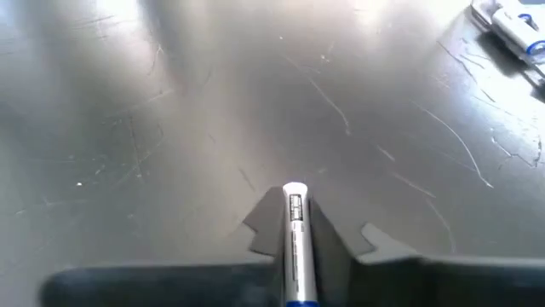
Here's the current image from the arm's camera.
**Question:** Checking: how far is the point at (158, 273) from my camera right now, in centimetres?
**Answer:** Roughly 3 centimetres

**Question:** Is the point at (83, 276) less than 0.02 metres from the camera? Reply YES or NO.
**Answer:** NO

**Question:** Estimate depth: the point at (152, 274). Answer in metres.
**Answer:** Roughly 0.03 metres

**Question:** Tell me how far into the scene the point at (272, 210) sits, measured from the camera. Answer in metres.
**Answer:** Roughly 0.08 metres

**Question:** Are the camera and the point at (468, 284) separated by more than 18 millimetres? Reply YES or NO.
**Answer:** YES

